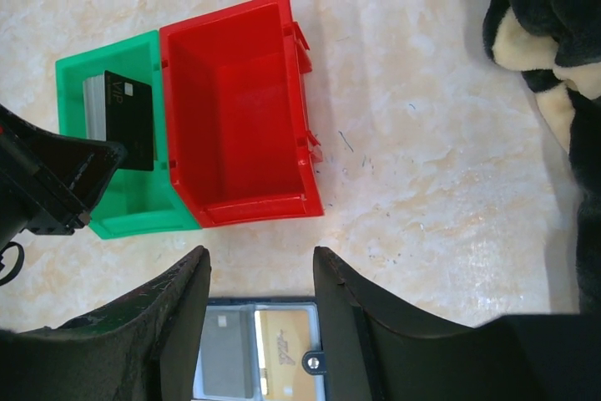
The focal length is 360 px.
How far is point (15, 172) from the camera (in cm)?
21.6
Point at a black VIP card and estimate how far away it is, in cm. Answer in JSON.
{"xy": [128, 92], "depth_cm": 37.8}
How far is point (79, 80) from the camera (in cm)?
36.7
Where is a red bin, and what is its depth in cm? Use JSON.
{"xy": [236, 62], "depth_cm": 37.1}
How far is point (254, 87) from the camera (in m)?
0.370
